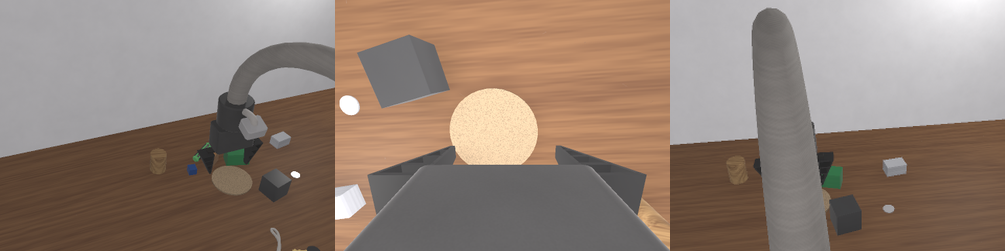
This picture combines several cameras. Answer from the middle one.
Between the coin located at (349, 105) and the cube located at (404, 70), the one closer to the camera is the cube.
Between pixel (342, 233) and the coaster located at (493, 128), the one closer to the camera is the coaster located at (493, 128).
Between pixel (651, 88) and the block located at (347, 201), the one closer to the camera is pixel (651, 88).
